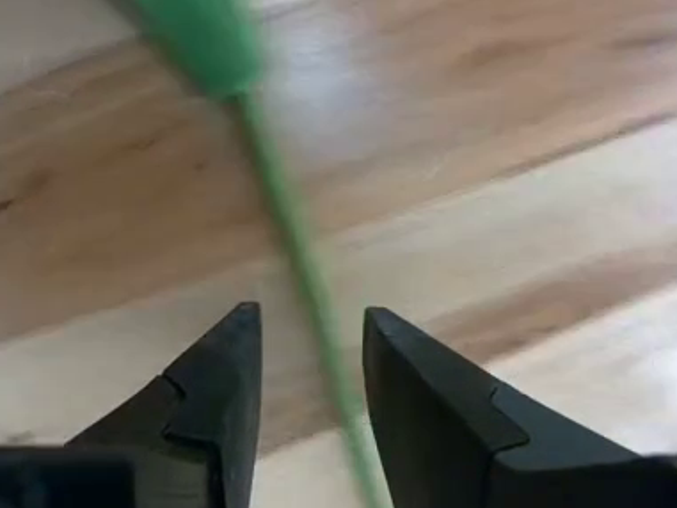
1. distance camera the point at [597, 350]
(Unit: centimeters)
In this image, the depth of the point at [597, 350] is roughly 15.7 cm.
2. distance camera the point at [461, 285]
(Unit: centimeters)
In this image, the depth of the point at [461, 285] is roughly 13.2 cm.
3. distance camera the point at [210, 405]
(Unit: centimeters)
In this image, the depth of the point at [210, 405] is roughly 6.7 cm.
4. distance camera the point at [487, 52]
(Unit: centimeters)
In this image, the depth of the point at [487, 52] is roughly 11.7 cm.
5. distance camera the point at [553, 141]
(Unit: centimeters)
In this image, the depth of the point at [553, 141] is roughly 13.0 cm.
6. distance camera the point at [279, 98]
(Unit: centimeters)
In this image, the depth of the point at [279, 98] is roughly 10.2 cm.
